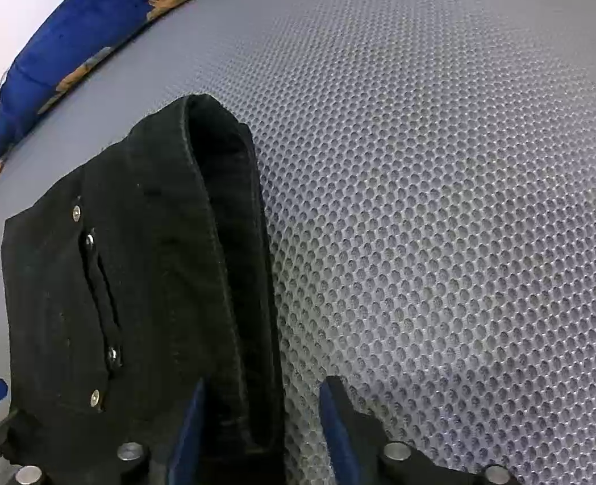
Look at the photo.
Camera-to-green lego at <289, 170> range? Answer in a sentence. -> This photo doesn't show any green lego.
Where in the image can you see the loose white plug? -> I can't see the loose white plug here.
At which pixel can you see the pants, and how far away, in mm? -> <149, 307>, 139 millimetres
